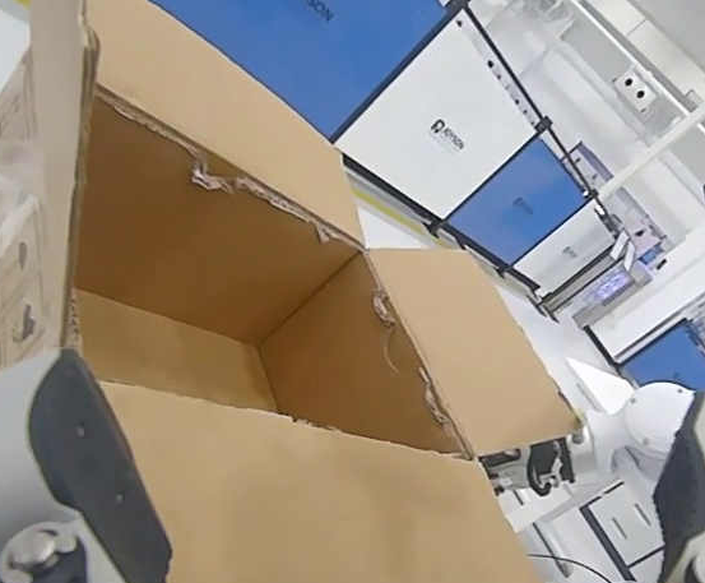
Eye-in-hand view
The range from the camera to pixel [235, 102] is 51cm.
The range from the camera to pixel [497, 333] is 58cm.
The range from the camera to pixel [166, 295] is 52cm.
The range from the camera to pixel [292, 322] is 59cm.
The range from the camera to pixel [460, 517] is 35cm.
